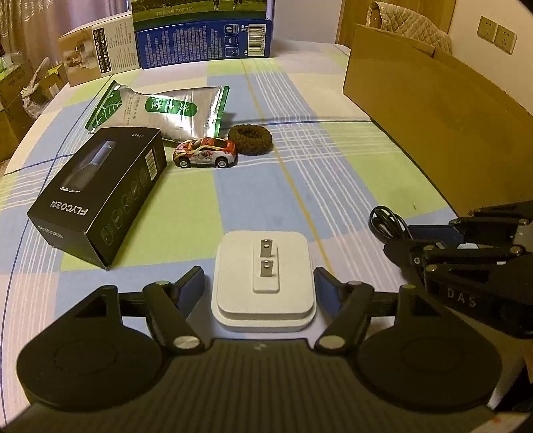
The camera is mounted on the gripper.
1. What's the depth to the small toy car?
1) 35.9 cm
2) 22.9 cm
3) 9.3 cm
4) 14.6 cm
2
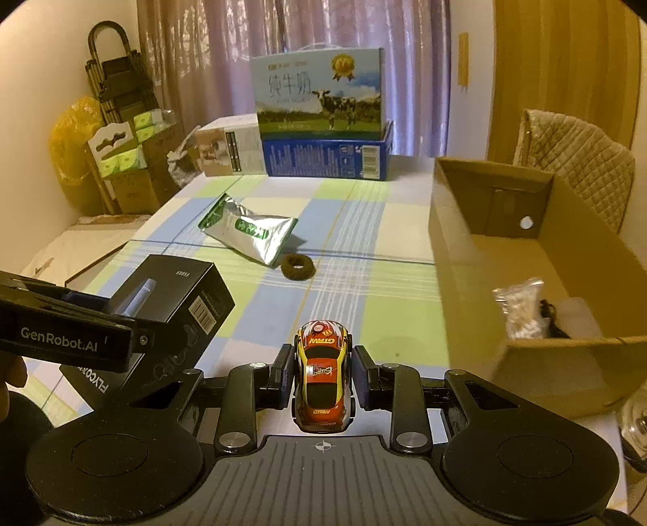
2. What's the depth to the cardboard box located at (571, 367)?
1) 14.9 cm
2) 9.0 cm
1
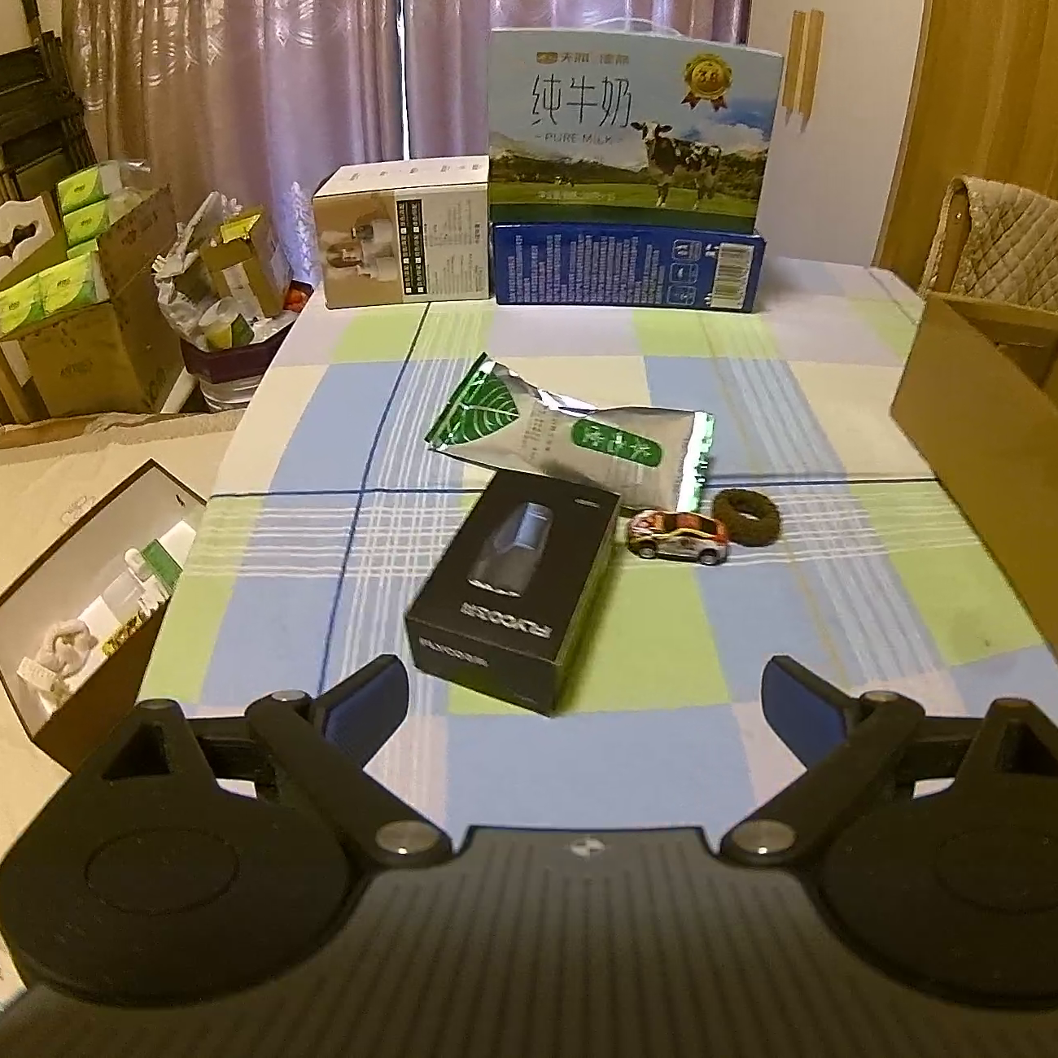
3. What's the depth to the black product box?
1) 28.3 cm
2) 85.9 cm
3) 40.9 cm
4) 59.3 cm
1
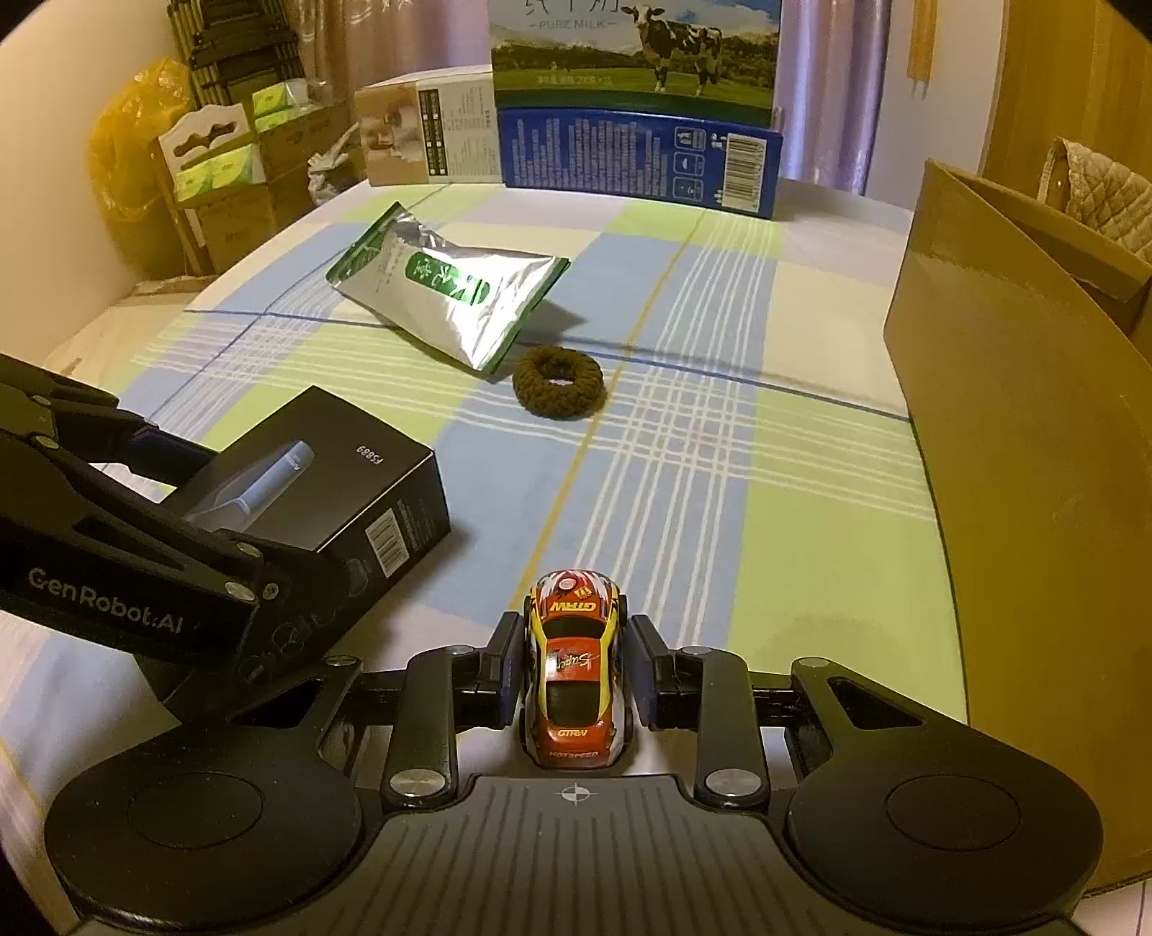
4. What's the depth to the black FLYCO box located at (325, 479)?
1) 16.9 cm
2) 71.4 cm
3) 34.8 cm
1
